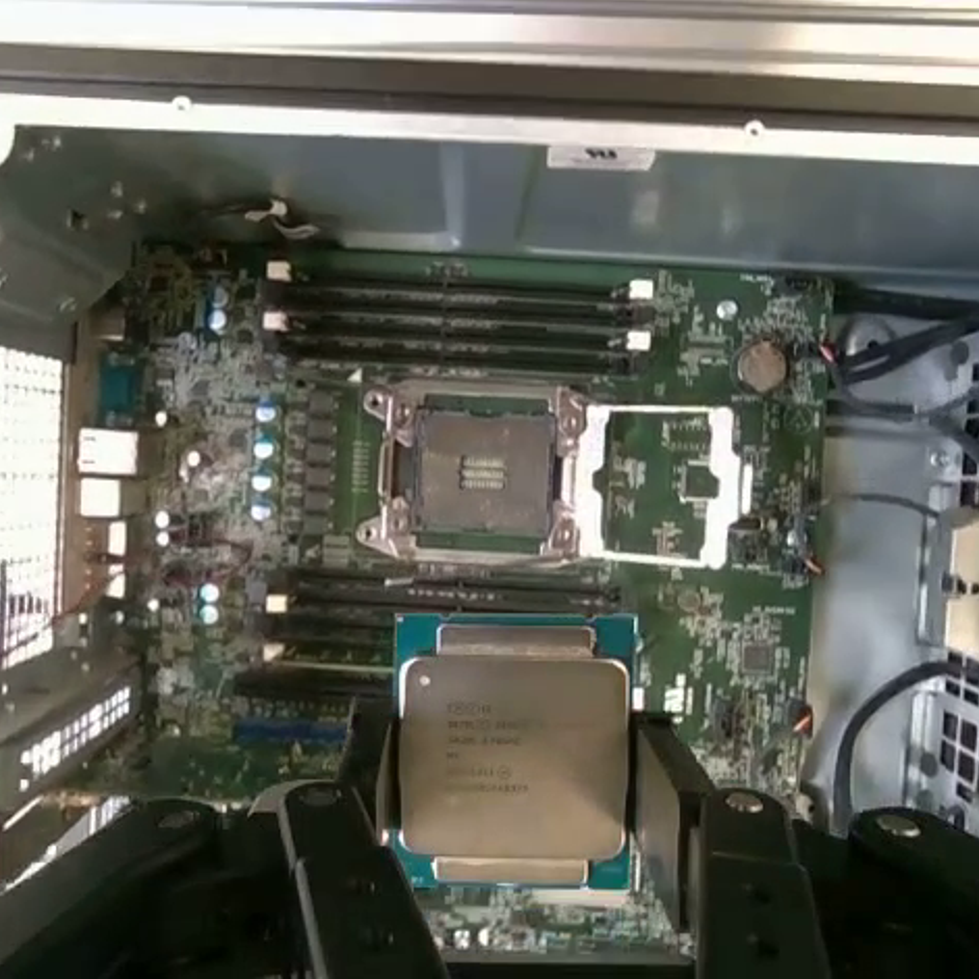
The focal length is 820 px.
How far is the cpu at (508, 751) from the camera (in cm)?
15.4
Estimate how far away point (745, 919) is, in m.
0.084
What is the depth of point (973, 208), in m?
0.250
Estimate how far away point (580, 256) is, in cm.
34.0
